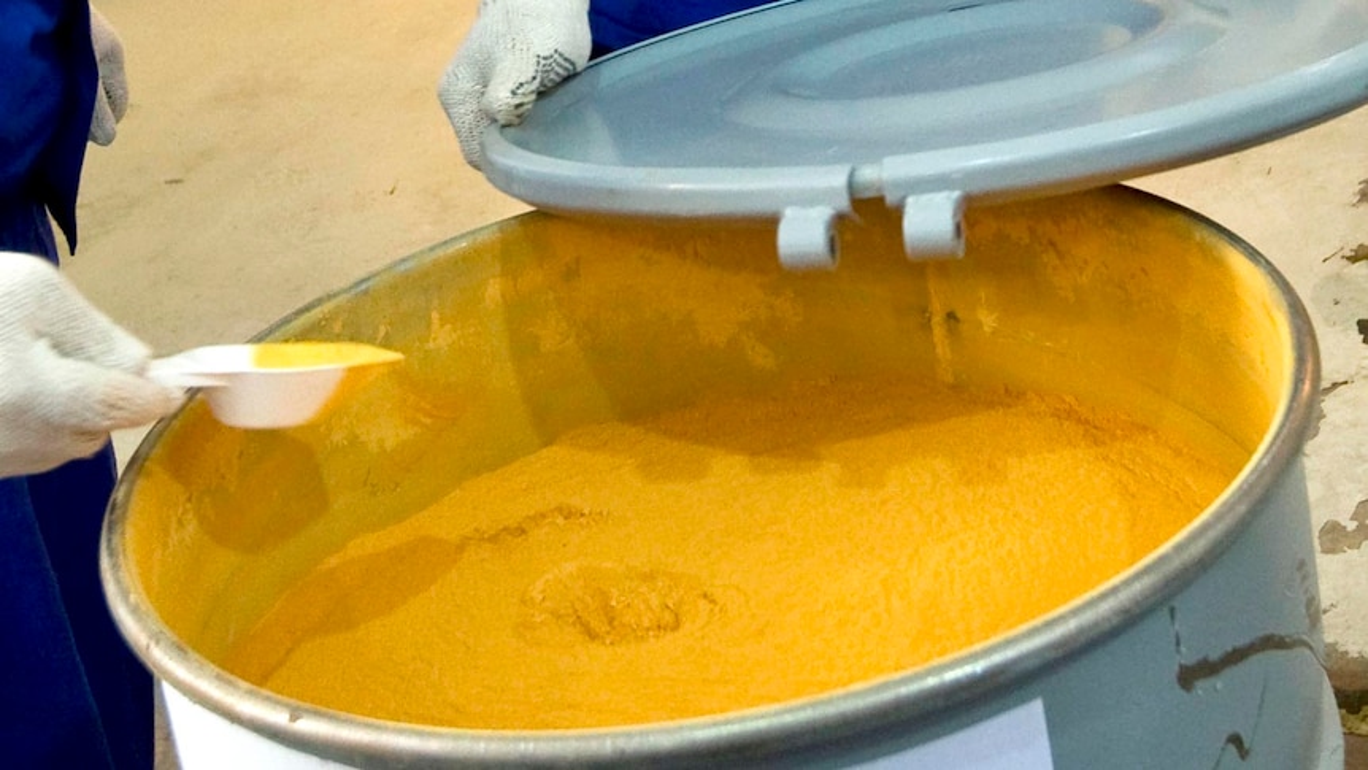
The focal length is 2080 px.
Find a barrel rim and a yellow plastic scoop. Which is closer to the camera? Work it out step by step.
Barrel rim: pixel (767, 719), depth ≈ 93.4 cm
Yellow plastic scoop: pixel (268, 377), depth ≈ 121.5 cm
Comparison: 93.4 < 121.5
Closer: barrel rim
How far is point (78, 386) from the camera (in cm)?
118.1
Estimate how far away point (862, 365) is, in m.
1.588
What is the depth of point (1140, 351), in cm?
139.8
